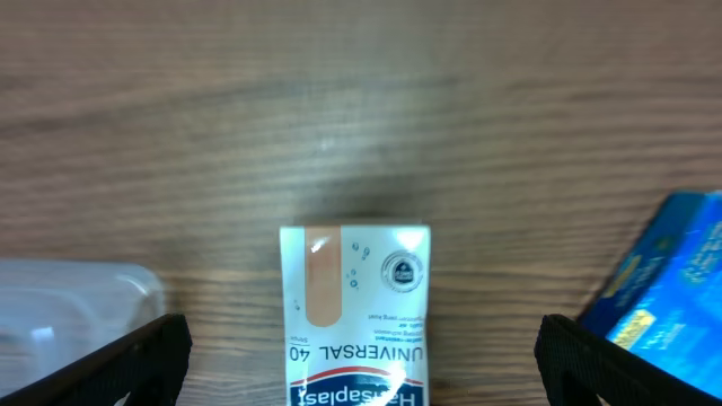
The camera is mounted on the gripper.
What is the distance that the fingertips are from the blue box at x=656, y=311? 19.8 centimeters
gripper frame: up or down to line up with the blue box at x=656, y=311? down
